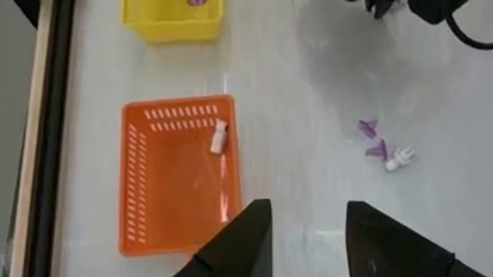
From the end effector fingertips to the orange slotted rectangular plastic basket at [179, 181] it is 0.39 meters.
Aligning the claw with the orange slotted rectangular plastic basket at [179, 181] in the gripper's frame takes 0.11 meters to the left and 0.15 meters down.
